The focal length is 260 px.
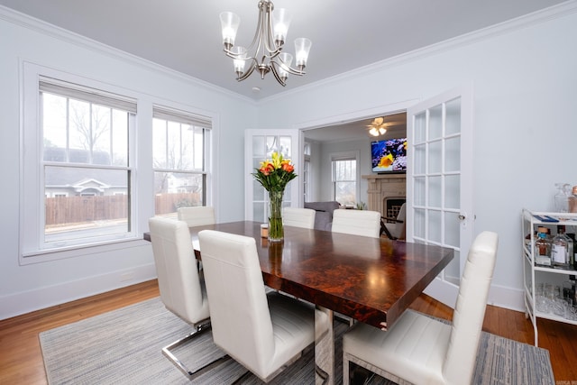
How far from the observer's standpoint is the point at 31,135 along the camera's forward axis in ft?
7.91

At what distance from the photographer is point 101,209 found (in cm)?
297

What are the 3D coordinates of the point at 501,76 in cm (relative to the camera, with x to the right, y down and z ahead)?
(200, -109, 243)

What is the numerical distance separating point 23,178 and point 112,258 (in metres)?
1.12

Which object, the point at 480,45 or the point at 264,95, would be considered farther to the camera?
the point at 264,95

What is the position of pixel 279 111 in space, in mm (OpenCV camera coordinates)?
(-141, -1336, 4250)

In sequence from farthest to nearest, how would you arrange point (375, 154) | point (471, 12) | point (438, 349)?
point (375, 154) > point (471, 12) > point (438, 349)

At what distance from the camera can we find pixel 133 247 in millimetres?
3092

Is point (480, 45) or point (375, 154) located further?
point (375, 154)

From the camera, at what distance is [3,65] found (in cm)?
227

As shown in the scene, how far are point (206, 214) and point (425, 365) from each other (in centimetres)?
236

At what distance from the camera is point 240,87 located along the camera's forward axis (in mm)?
3896

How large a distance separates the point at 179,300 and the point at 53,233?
2.11m

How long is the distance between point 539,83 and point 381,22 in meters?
1.48

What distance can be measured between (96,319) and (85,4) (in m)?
2.68

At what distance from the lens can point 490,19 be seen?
2.32 metres

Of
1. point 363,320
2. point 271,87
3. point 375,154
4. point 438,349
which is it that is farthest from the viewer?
point 375,154

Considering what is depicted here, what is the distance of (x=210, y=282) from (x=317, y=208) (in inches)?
136

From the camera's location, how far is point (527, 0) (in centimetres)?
208

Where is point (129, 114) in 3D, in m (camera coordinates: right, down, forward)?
(-1.93, -0.95, 3.13)

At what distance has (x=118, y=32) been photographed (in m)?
2.54

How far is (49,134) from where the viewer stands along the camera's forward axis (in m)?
2.59

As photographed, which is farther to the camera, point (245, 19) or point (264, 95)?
point (264, 95)
